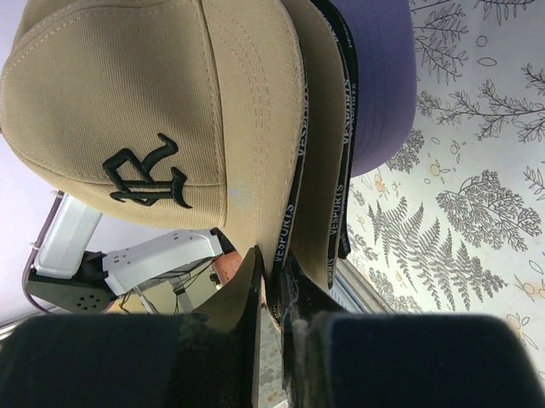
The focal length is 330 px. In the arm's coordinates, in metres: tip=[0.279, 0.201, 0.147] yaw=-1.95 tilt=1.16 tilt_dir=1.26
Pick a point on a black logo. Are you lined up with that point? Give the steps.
Black logo: at (156, 190)
Spot straight below the gripper: (514, 157)
Error right in the picture: about -0.059 m
Error up in the picture: about -0.004 m
Picture right, in the arm's axes = (cos(yaw), sin(yaw)) = (cos(-1.95), sin(-1.95)) = (-0.370, -0.929)
Picture up, in the arm's axes = (-sin(yaw), cos(yaw)) = (0.929, -0.370)
Move = error right * picture right + error up * picture up = -0.059 * (-0.370, -0.929) + (-0.004) * (0.929, -0.370) = (0.018, 0.056) m
Goal = tip + move = (0.279, 0.201) + (0.018, 0.056) = (0.297, 0.257) m
Distance to move = sqrt(0.018^2 + 0.056^2) = 0.059 m
Lined up (within 0.02 m)? 0.059 >= 0.02, so no
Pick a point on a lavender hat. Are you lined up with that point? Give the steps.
Lavender hat: at (379, 23)
Spot straight below the gripper: (514, 157)
Error right in the picture: about -0.047 m
Error up in the picture: about 0.065 m
Picture right, in the arm's axes = (cos(yaw), sin(yaw)) = (cos(-1.95), sin(-1.95)) = (-0.370, -0.929)
Picture up, in the arm's axes = (-sin(yaw), cos(yaw)) = (0.929, -0.370)
Move = error right * picture right + error up * picture up = -0.047 * (-0.370, -0.929) + 0.065 * (0.929, -0.370) = (0.078, 0.020) m
Goal = tip + move = (0.279, 0.201) + (0.078, 0.020) = (0.357, 0.221) m
Distance to move = sqrt(0.078^2 + 0.020^2) = 0.081 m
Lined up (within 0.02 m)? 0.081 >= 0.02, so no
